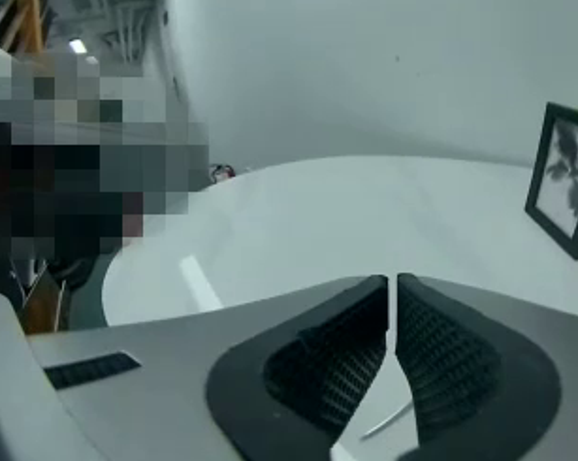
The photo places the spot at (x=473, y=72) at a depth of 38.4 cm.
The photo places the spot at (x=232, y=70) at a depth of 140.7 cm.
The photo places the spot at (x=256, y=145) at a depth of 149.2 cm.
